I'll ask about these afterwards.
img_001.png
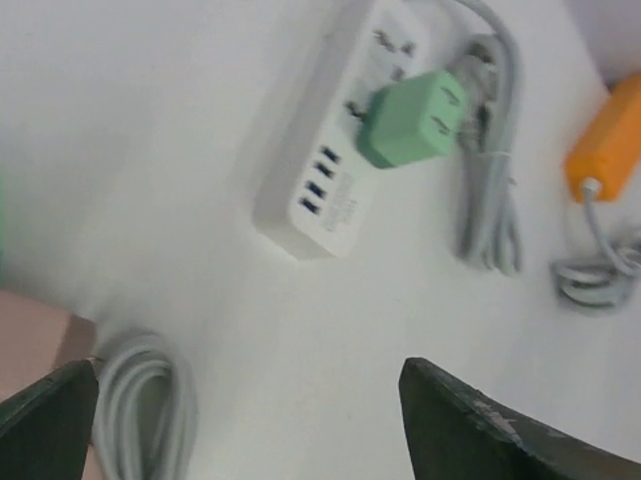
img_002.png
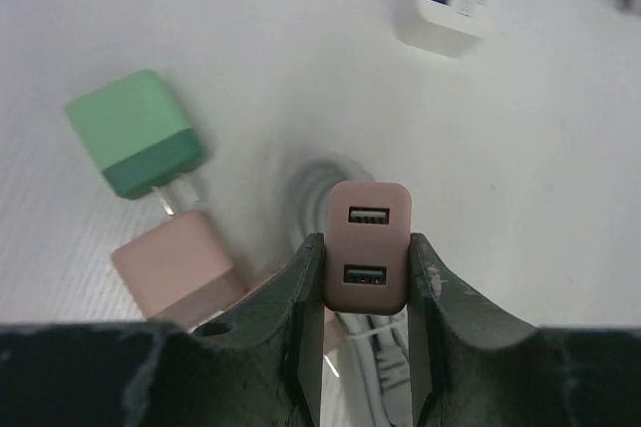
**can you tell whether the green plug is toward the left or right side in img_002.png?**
left

